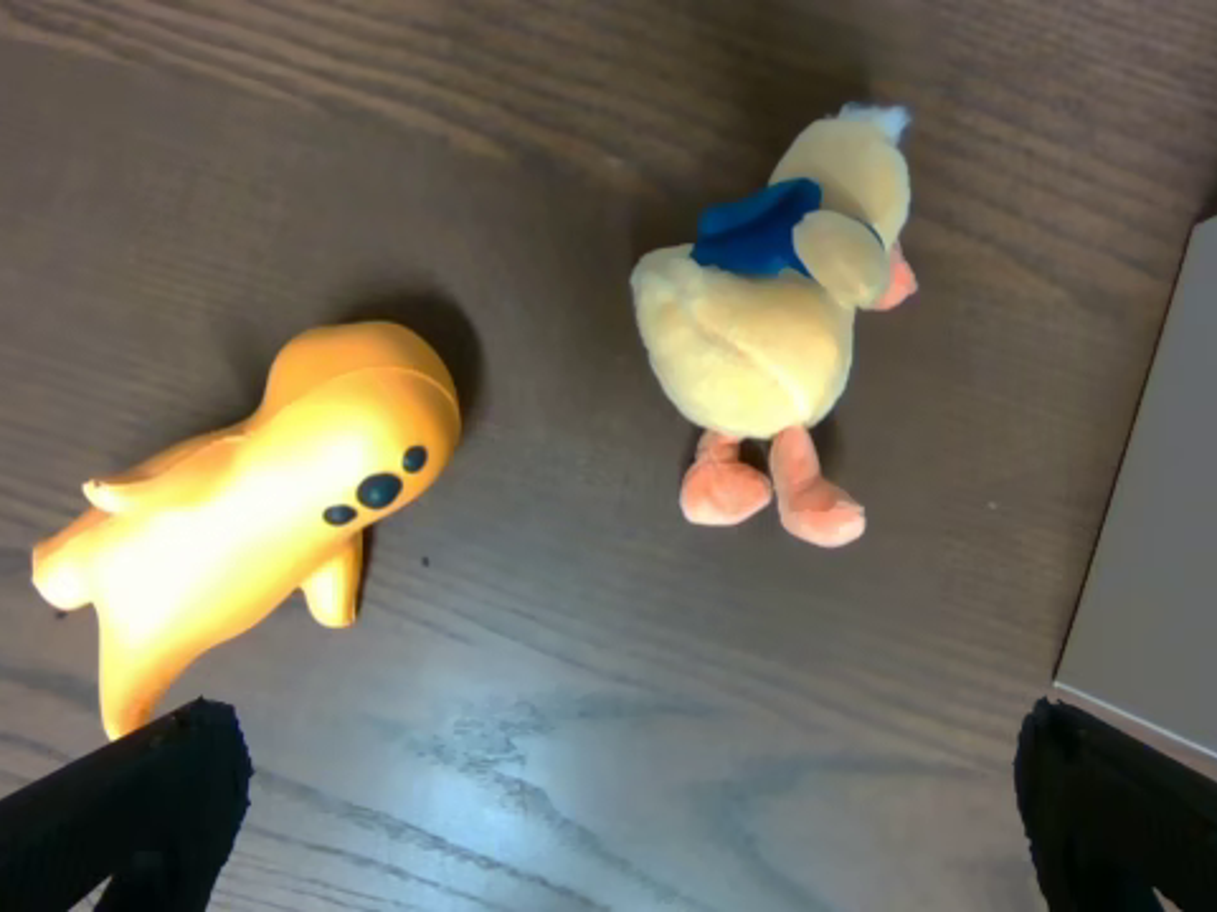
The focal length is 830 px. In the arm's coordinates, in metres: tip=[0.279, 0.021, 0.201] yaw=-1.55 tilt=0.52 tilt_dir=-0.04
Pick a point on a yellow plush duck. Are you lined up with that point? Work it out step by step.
Yellow plush duck: pixel (782, 320)
Going straight down, the gripper lands at: (599, 582)
Gap right in the image ≈ 0.054 m
Gap up in the image ≈ 0.085 m
Image right, in the arm's axes = (cos(yaw), sin(yaw)) = (cos(-1.55), sin(-1.55)) = (0.021, -1.000)
Image up, in the arm's axes = (-sin(yaw), cos(yaw)) = (1.000, 0.021)
Move = gap right × image right + gap up × image up = 0.054 × (0.021, -1.000) + 0.085 × (1.000, 0.021) = (0.086, -0.052) m
Target = tip + move = (0.279, 0.021) + (0.086, -0.052) = (0.365, -0.031) m
Distance to move = √(0.086² + (-0.052)²) = 0.100 m
Lined up (within 0.02 m)? 0.100 ≥ 0.02, so no
